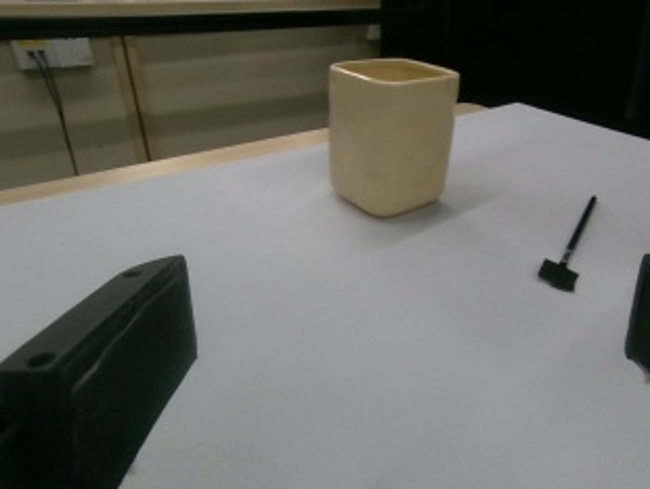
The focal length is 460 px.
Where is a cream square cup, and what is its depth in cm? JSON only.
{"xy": [391, 93], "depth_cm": 31.6}
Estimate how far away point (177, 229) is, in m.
0.348
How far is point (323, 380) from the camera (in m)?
0.228
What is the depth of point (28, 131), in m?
1.233
